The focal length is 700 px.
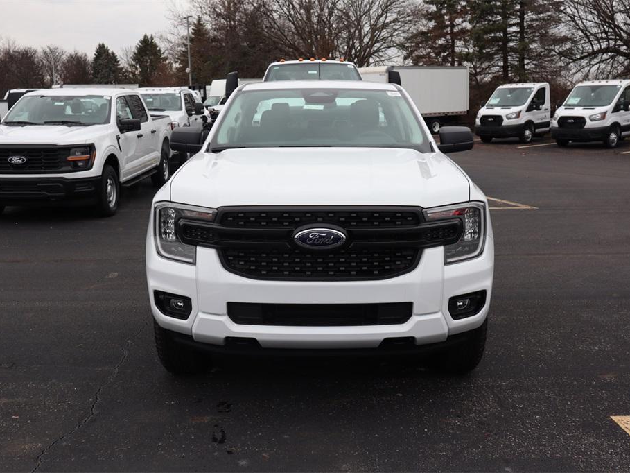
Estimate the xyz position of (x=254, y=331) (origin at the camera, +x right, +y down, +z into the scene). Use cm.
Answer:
(-31, 48, 354)

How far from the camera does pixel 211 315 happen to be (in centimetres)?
359

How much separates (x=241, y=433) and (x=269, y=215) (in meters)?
1.14

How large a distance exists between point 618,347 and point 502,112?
21.9 metres

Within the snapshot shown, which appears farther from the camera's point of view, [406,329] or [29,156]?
[29,156]

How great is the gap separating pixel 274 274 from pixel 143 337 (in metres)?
1.90

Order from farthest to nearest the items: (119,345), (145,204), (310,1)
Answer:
(310,1), (145,204), (119,345)

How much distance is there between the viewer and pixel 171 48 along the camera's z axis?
2968 inches

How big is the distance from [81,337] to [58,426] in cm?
148

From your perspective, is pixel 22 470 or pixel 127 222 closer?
pixel 22 470

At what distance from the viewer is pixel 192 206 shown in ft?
12.1

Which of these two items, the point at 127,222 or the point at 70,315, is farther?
the point at 127,222

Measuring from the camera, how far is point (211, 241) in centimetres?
361

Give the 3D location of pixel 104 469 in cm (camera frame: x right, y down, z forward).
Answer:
(-98, 109, 326)

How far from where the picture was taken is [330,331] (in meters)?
3.52

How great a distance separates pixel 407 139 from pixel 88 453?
9.90ft

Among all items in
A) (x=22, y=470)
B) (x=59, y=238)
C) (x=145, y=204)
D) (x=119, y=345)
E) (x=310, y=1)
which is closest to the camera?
(x=22, y=470)

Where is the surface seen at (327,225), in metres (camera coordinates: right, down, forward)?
(0.06, -0.05, 3.53)

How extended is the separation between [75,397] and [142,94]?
14.9 meters

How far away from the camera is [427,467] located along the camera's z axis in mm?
3257

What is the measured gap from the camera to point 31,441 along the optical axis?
11.7ft

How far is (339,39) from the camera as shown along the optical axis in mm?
48931

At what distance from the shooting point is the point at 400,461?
3.31m
